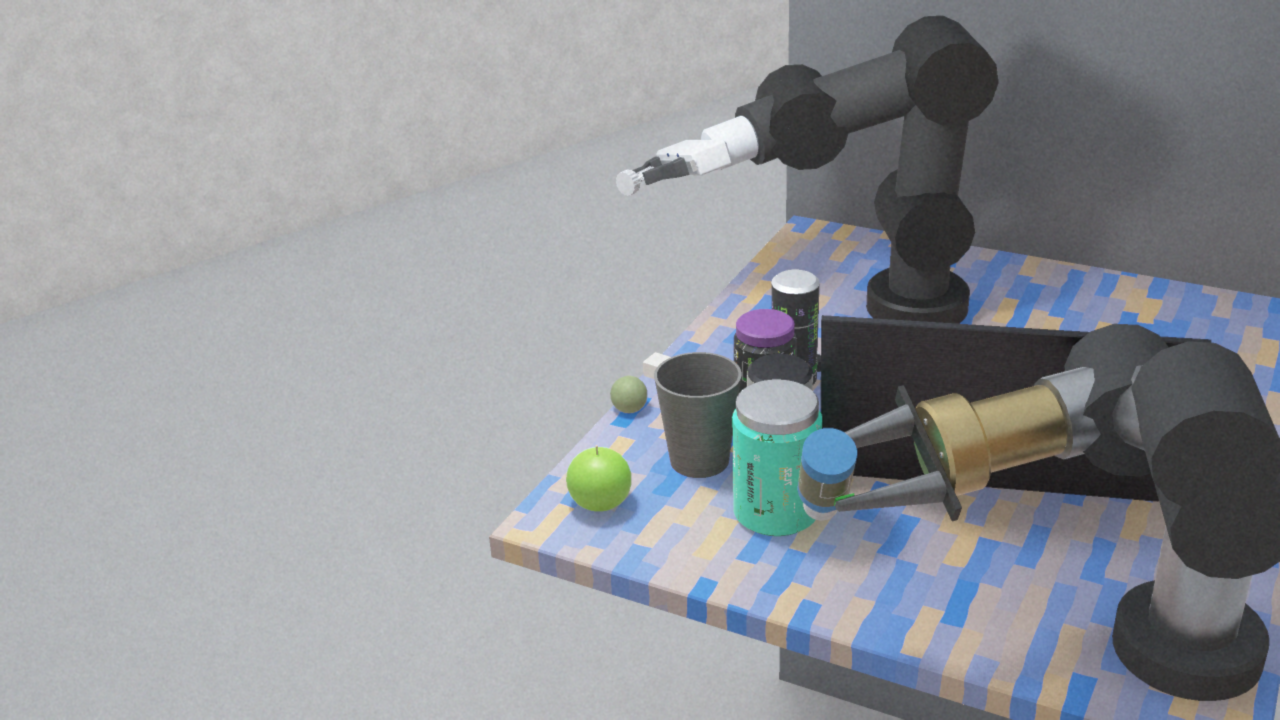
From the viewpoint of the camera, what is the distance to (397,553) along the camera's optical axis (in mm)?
2796

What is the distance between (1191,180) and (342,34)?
288.4 cm

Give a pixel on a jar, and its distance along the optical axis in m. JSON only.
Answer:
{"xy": [772, 455], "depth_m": 1.282}

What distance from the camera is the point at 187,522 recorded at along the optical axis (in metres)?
2.917

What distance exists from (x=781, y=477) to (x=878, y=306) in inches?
17.70

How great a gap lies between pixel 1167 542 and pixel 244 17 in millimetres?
3286

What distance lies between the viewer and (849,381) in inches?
51.96

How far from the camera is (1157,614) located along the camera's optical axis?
114.5 centimetres

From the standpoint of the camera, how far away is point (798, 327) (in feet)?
4.970

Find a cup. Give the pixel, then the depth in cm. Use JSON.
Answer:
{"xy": [698, 417], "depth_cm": 137.5}

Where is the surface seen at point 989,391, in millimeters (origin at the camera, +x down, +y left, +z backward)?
(30, -332, -1294)

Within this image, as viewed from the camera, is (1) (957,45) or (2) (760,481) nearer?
(2) (760,481)

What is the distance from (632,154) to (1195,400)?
3658mm

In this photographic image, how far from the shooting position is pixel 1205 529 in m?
1.050

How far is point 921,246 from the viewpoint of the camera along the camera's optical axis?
161.0cm

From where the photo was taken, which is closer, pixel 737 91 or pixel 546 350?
pixel 546 350

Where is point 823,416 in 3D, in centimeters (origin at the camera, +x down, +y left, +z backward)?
(5.6, -18.3, -136.2)

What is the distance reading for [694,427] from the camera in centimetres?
138.4

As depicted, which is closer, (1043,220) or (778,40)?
(1043,220)
